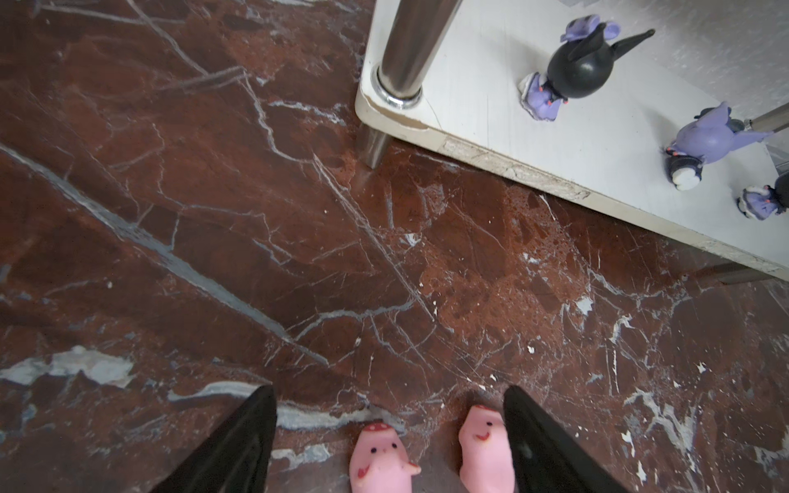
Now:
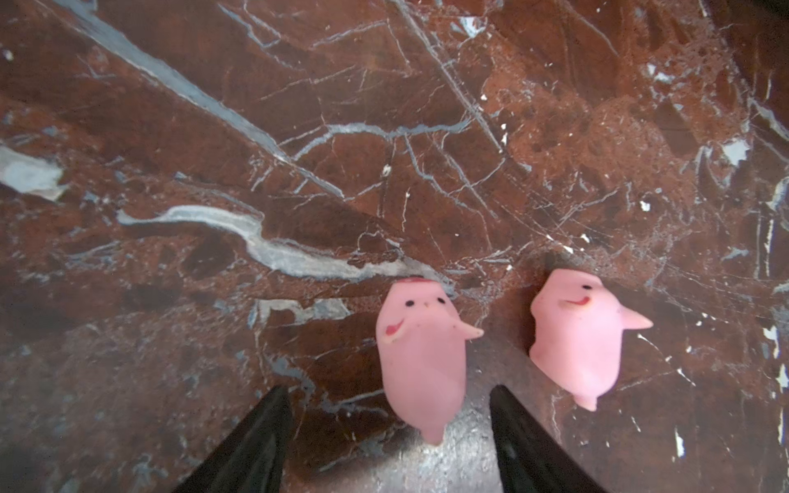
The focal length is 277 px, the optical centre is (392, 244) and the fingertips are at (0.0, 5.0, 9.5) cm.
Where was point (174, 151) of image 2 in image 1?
[214, 342]
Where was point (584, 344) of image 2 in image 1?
[489, 469]
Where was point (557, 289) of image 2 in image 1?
[471, 424]
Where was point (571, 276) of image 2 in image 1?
[480, 414]
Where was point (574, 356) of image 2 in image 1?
[483, 479]
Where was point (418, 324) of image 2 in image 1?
[379, 468]
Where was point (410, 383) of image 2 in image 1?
out of view
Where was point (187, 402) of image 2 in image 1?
out of view
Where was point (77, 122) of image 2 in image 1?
[149, 327]
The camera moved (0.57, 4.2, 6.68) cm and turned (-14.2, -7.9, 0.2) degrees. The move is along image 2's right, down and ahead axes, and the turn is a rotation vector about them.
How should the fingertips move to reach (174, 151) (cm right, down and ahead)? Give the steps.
Match in image 1: (214, 342)
Lens distortion: small, but non-square pixels can throw off triangulation
Depth by eye ≈ 10.1 cm
Right of the camera ≈ -8.0 cm
Down from the camera ≈ -3.2 cm
From the fingertips = (right, down, depth) - fingertips = (-8.0, -3.2, 10.1) - (0.0, 5.0, 9.5) = (-8.0, -8.2, 0.6) cm
Between the fingers? no
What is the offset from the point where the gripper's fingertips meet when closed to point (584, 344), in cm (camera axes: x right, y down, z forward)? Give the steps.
Match in image 1: (489, 469)
Lens distortion: small
With the camera's turn undone = (489, 469) rotated by (14.2, 7.9, -0.2) degrees = (516, 381)
Disparity in x = 516 - 584 = -68 px
Pixels from centre = 516 - 392 = 124 px
Depth = (focal length · move right - pixels from centre · move ahead) / disparity = (277 · 0.57 - 124 · 6.68) / (-68) = (157.89 - 828.32) / (-68) = -670.43 / (-68) = 9.9 cm
Right of the camera ≈ 6.9 cm
Down from the camera ≈ 3.3 cm
From the fingertips = (right, down, depth) - fingertips = (6.9, 3.3, 9.9) - (0.0, 5.0, 9.5) = (6.9, -1.7, 0.4) cm
Between the fingers? no
